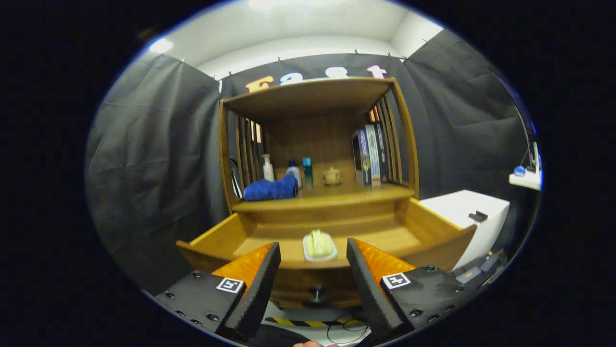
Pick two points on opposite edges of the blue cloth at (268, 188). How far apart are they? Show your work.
Real size ~ 18.7 cm
Opposite edges: (244, 190), (297, 186)
Apparent size = sqrt((297 - 244)**2 + (190 - 186)**2) = 53 px
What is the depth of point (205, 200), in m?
0.992
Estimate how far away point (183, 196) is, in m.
0.769
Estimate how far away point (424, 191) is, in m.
1.094
